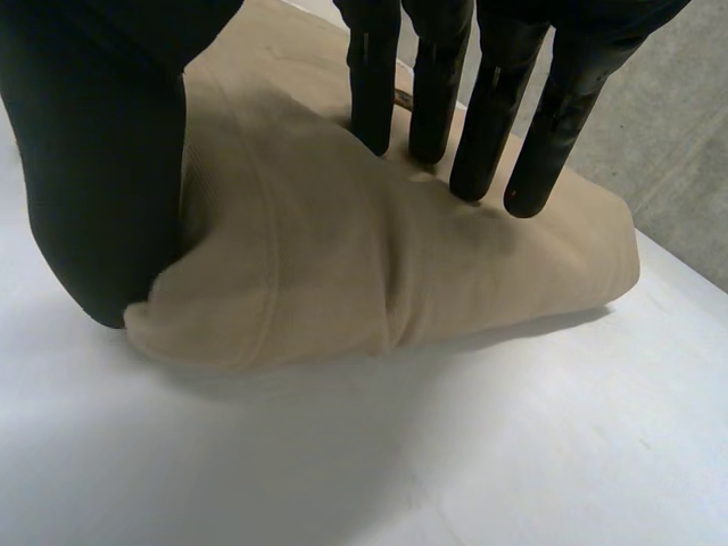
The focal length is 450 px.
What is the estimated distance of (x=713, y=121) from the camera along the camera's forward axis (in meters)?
0.494

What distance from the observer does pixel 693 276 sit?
0.480m

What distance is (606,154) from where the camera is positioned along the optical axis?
1.889 ft

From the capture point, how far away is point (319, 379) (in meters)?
0.126

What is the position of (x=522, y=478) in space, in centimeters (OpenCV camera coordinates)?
(4.7, 6.1, 12.9)

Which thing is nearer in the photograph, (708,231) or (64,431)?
(64,431)

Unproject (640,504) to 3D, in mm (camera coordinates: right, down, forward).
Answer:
(90, 76, 142)

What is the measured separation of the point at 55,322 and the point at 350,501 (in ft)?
0.269

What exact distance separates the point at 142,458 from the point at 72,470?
0.040 ft

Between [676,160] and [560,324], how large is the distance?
444 millimetres

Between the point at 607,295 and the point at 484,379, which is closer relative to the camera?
the point at 484,379

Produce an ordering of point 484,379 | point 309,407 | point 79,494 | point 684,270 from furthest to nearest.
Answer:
1. point 684,270
2. point 484,379
3. point 309,407
4. point 79,494

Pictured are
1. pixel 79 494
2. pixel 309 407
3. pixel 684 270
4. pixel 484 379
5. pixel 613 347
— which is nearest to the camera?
pixel 79 494

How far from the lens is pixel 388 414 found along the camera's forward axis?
0.414ft

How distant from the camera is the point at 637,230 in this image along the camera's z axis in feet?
1.786

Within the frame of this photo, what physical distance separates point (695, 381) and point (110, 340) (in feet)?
0.898

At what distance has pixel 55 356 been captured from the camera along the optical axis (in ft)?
0.330

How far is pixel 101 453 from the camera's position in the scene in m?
0.089

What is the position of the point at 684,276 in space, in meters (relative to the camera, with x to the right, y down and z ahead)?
(0.334, 0.008, 0.457)

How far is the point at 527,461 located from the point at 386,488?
0.173 feet

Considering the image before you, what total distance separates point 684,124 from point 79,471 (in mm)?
640

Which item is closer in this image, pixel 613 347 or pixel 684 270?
pixel 613 347

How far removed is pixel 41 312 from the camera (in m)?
0.108
